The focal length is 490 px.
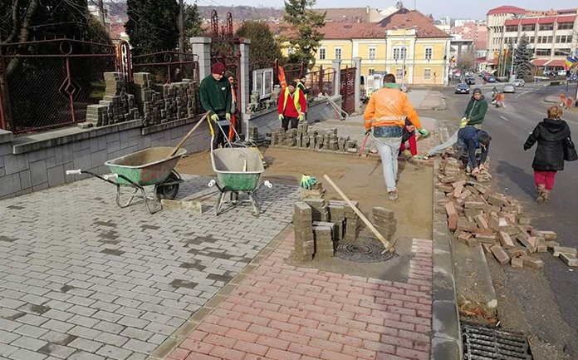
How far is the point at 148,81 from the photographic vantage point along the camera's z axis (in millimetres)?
10328

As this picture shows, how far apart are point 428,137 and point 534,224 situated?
906 cm

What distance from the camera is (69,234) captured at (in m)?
6.19

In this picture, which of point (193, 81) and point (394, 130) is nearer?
point (394, 130)

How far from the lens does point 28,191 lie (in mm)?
7984

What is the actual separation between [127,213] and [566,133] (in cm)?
742

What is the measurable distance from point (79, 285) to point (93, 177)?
16.2 ft

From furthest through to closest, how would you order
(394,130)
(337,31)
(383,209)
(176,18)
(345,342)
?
(337,31) > (176,18) > (394,130) > (383,209) > (345,342)

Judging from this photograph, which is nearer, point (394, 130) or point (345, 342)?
point (345, 342)

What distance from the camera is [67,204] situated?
7465 millimetres

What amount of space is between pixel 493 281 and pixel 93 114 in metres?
7.46

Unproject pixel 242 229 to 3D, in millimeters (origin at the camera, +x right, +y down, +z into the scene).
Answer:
(-617, 655, 6402)

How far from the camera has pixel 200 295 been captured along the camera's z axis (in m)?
4.61

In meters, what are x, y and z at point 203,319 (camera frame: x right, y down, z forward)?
(-0.74, 1.19, 4.16)

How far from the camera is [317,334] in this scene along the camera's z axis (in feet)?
12.9

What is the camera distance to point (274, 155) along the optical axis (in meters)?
11.9

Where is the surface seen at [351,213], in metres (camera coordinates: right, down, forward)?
(0.78, 0.41, 6.05)

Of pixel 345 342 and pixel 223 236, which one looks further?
pixel 223 236

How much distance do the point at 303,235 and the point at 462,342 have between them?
1899mm

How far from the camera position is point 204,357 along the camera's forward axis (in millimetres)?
3629

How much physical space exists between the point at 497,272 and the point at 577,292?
85 centimetres

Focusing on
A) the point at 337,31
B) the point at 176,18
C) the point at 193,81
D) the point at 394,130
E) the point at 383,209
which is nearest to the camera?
the point at 383,209

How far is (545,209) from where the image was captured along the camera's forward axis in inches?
328
